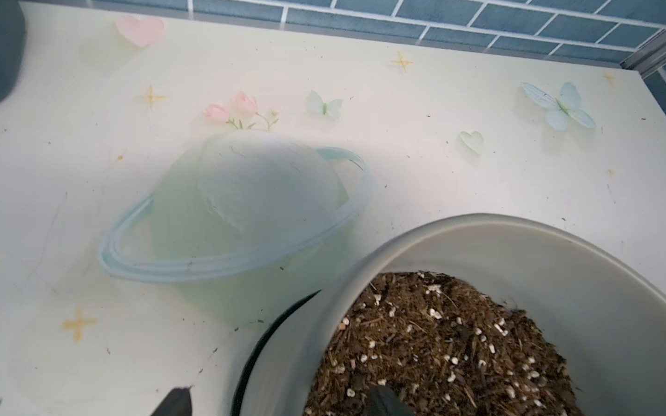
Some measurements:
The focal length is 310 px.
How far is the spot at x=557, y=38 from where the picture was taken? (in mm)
565

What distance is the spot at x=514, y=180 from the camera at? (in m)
0.431

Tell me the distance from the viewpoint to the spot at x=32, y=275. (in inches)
8.2

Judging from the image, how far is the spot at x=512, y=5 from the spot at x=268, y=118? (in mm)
390

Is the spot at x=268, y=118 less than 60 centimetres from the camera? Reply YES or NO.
YES

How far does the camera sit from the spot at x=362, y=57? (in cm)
43.2

